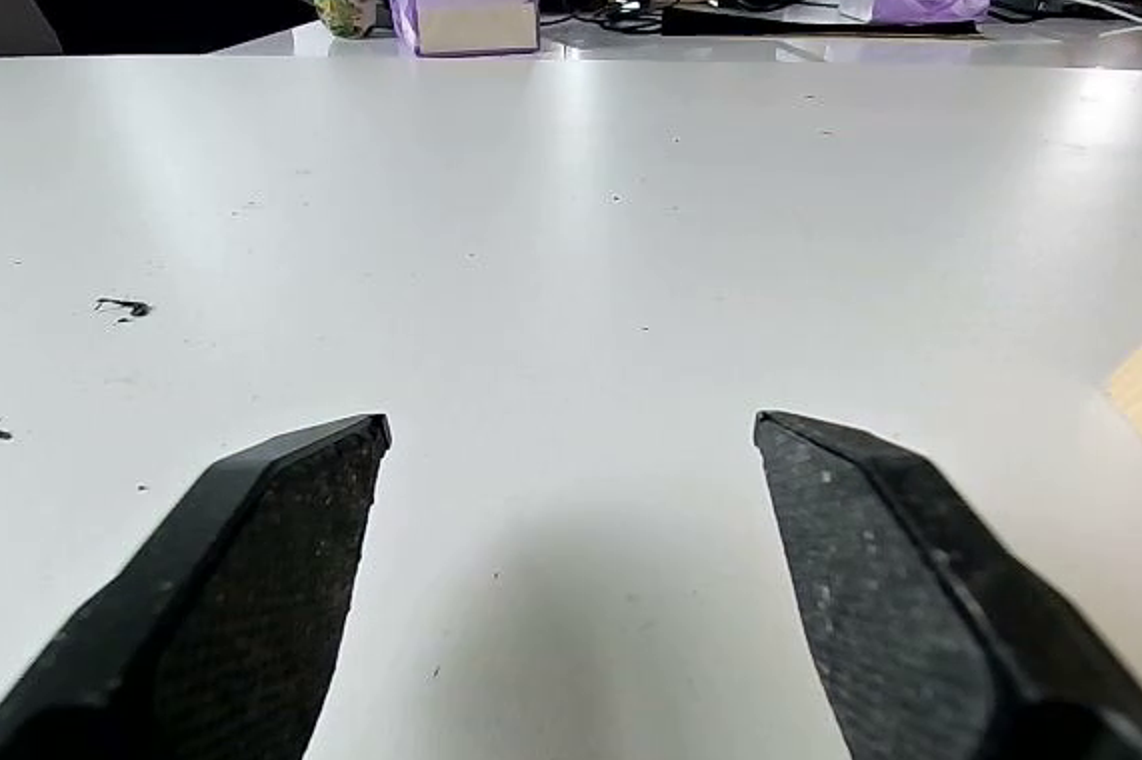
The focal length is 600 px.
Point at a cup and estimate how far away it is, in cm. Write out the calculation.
Position in the image: (347, 1)
Edge pixels: (317, 7), (375, 7)
Size in pixels = 375 − 317 = 58 px
Real size ≈ 5.6 cm
Distance from the camera = focal length × real size / size in pixels = 600 × 5.6 / 58 = 57.9 cm
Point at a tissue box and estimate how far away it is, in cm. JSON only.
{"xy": [469, 1], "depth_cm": 48.0}
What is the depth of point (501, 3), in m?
0.483
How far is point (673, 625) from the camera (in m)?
0.096
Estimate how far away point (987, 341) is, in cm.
16.4
